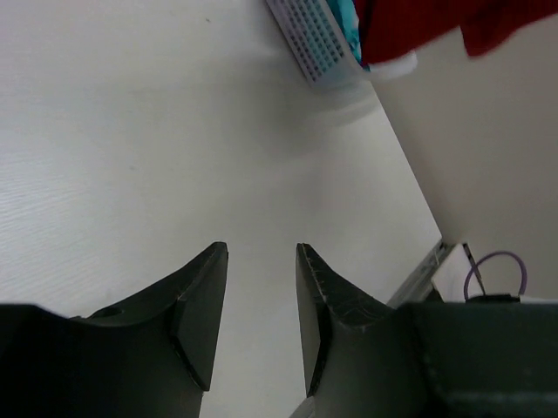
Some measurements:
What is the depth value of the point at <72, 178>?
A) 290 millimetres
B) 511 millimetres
A) 290 millimetres
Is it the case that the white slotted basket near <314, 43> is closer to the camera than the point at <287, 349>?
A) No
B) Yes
A) No
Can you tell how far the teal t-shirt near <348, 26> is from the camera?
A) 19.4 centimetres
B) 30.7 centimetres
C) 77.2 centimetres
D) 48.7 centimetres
D) 48.7 centimetres
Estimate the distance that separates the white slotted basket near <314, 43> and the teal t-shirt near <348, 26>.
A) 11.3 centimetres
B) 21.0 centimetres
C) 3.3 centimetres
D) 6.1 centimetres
D) 6.1 centimetres
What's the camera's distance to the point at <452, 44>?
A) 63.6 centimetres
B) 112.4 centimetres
A) 63.6 centimetres
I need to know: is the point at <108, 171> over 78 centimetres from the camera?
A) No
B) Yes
A) No
